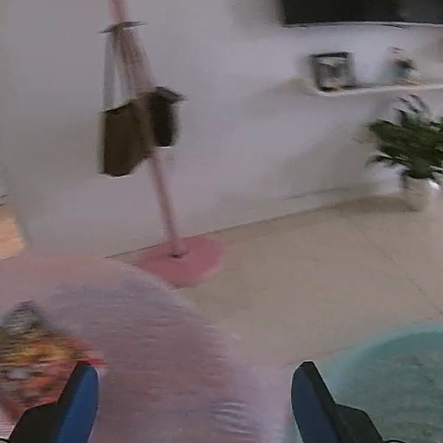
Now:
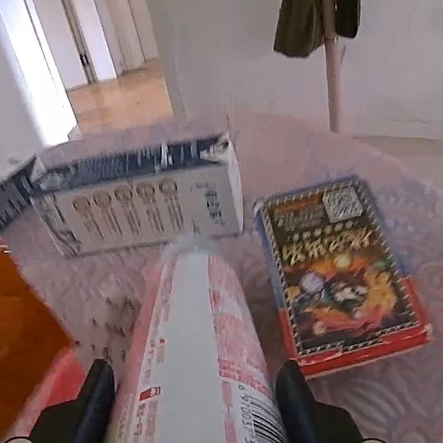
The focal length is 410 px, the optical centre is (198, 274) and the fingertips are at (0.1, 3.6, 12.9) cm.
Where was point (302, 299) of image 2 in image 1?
[16, 385]
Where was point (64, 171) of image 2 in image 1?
out of view
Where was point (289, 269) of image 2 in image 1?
[0, 369]
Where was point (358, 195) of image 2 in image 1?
[34, 313]
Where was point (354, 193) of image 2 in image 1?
[31, 312]
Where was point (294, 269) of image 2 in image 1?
[3, 369]
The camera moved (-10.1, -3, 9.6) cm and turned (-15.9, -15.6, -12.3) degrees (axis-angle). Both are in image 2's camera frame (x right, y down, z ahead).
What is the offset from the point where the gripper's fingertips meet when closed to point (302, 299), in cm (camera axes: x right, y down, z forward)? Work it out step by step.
In image 1: (16, 385)
Lens distortion: too large to triangulate
Estimated depth ≈ 16.3 cm
Right of the camera = (x − centre x) × depth / focal length = (302 − 198) × 16.3 / 410 = 4.1 cm
Down from the camera = (y − centre y) × depth / focal length = (299 − 274) × 16.3 / 410 = 1.0 cm
Offset = (right, down, depth) − fingertips = (4.1, 1.0, 16.3) − (0.1, 3.6, 12.9) = (4.0, -2.6, 3.4) cm
Between the fingers? no
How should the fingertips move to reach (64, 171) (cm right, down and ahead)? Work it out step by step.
In image 1: out of view, so can't triangulate
Estimated depth ≈ 26.2 cm
Right of the camera ≈ -9.1 cm
Down from the camera ≈ -7.0 cm
Offset = (right, down, depth) − fingertips = (-9.1, -7.0, 26.2) − (0.1, 3.6, 12.9) = (-9.2, -10.6, 13.3) cm
Between the fingers? no
